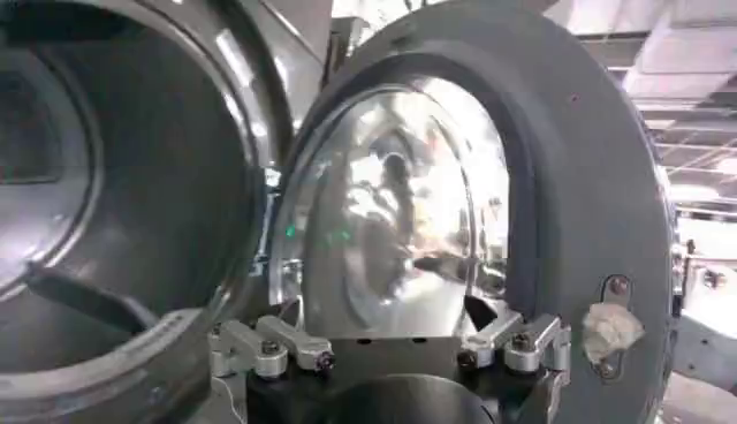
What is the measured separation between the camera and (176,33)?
451 mm

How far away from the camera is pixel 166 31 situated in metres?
0.44

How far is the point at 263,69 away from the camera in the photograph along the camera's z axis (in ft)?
1.85

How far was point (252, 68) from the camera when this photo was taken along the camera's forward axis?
0.55m

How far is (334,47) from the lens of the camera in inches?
30.23

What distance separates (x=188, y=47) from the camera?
18.37 inches
